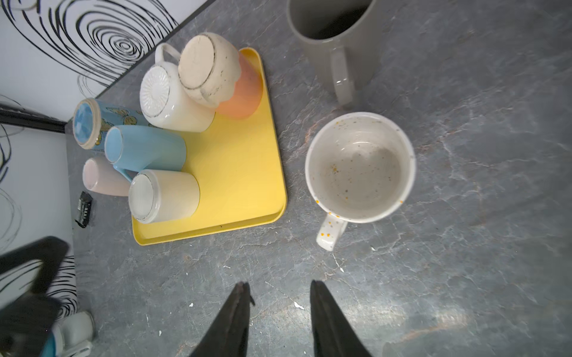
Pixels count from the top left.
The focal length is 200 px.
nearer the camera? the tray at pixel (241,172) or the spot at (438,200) the spot at (438,200)
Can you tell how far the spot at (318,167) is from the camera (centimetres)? 21.6cm
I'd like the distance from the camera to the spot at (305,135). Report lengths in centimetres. 29.2cm
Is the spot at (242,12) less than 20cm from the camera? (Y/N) N
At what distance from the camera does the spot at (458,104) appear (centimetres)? 21.7cm
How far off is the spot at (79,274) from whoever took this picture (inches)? 22.7in
